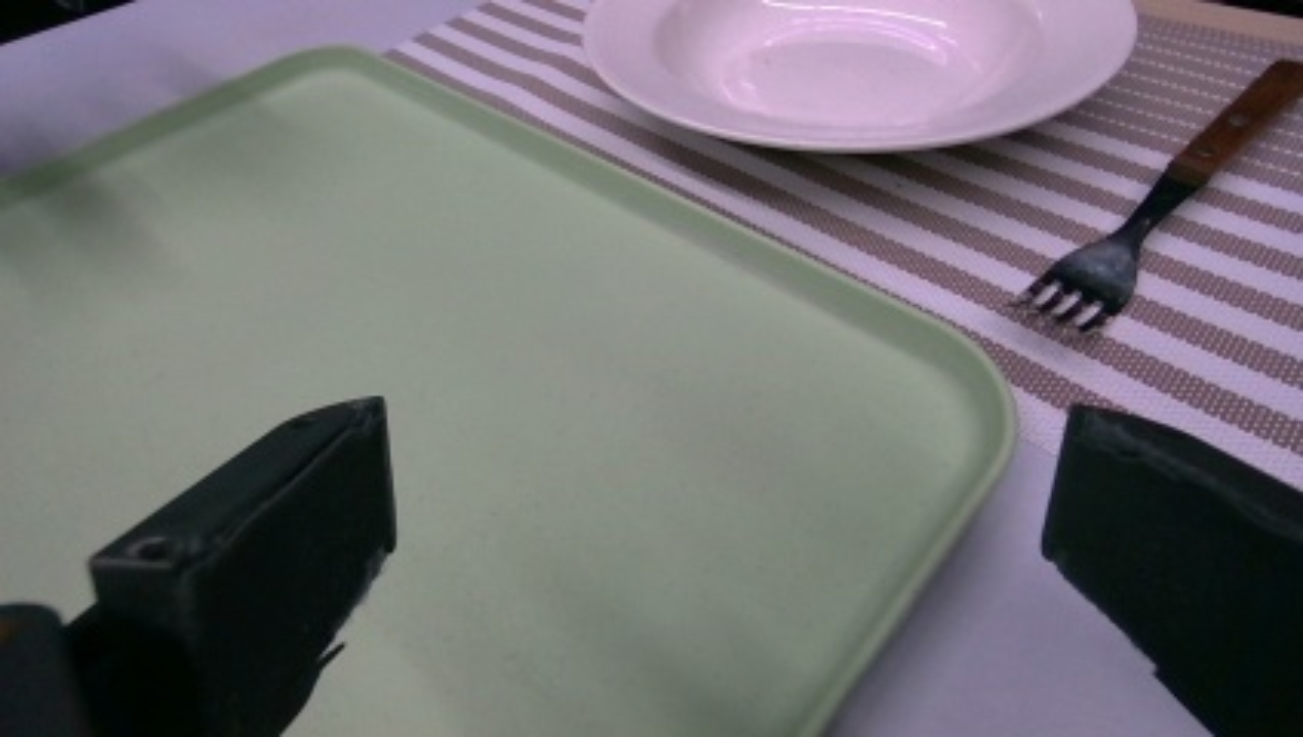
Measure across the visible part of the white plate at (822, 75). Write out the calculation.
Real size ≈ 17.3 cm
Edges: (600, 76), (1110, 76)
Apparent size = 1110 - 600 = 510 px
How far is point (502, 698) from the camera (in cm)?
14.3
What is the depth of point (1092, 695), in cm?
13.4
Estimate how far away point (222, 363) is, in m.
0.22
